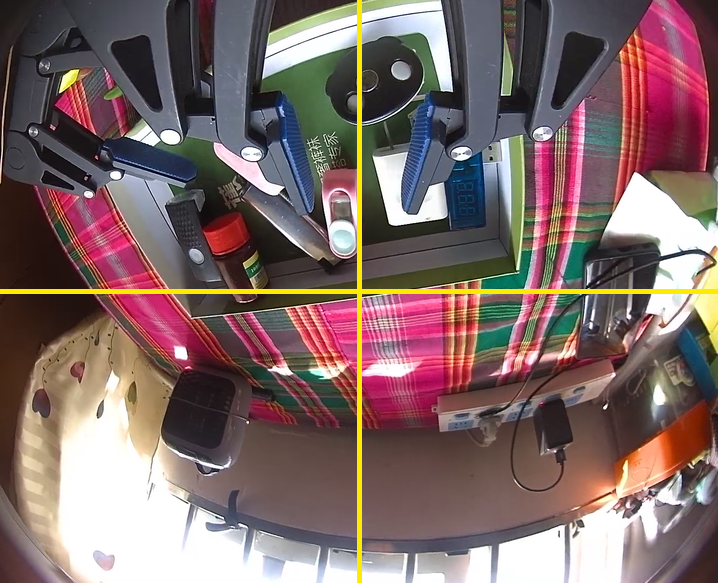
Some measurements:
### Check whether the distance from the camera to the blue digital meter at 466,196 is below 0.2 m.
yes

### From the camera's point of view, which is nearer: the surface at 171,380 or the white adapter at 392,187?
white adapter at 392,187

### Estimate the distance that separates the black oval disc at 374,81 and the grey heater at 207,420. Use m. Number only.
0.361

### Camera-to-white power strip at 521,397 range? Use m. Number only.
0.277

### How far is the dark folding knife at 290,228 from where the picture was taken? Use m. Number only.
0.162

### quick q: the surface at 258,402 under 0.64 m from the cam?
yes

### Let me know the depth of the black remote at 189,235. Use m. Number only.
0.158

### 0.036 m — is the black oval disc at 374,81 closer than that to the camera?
no

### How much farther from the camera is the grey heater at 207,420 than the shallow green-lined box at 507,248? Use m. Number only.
0.128

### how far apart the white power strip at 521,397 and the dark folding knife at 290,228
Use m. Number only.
0.311

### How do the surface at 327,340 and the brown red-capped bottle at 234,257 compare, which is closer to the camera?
brown red-capped bottle at 234,257

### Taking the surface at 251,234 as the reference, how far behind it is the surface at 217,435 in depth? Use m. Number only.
0.087

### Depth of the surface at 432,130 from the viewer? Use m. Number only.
0.069

